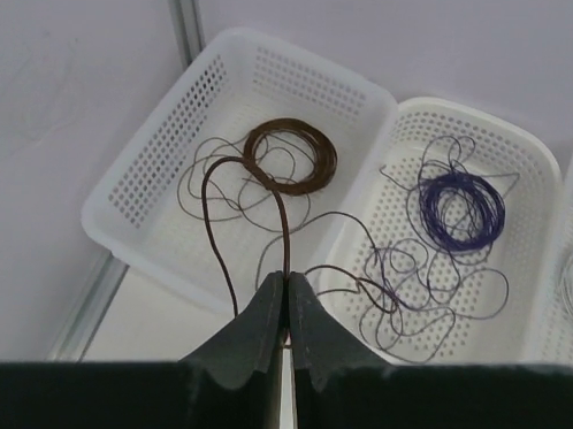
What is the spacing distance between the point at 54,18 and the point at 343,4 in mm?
313

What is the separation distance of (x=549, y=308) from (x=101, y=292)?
59.6 centimetres

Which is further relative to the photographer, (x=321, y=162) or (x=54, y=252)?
(x=321, y=162)

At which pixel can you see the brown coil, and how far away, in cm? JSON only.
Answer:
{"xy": [289, 155], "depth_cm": 65.4}

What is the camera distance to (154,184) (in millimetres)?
591

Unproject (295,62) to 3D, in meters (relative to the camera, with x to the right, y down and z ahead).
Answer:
(0.008, -0.206, 0.619)

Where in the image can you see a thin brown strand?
(222, 177)

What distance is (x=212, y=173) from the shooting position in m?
0.637

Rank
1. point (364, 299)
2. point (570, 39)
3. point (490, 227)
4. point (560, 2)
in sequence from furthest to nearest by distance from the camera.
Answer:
point (490, 227), point (364, 299), point (570, 39), point (560, 2)

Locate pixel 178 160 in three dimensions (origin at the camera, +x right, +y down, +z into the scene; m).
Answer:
(-0.154, -0.073, 0.624)

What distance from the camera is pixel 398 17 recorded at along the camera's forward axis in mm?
527

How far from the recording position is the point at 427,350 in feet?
1.819

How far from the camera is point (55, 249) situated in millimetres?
520

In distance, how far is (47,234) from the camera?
0.496 metres

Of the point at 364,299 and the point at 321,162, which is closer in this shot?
the point at 364,299

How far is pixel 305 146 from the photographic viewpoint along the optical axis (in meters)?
0.662

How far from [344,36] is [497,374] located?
0.599 meters

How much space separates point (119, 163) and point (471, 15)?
16.96 inches

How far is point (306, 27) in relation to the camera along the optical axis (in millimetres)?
585

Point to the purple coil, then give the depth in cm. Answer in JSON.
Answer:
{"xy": [460, 204], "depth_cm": 63.7}
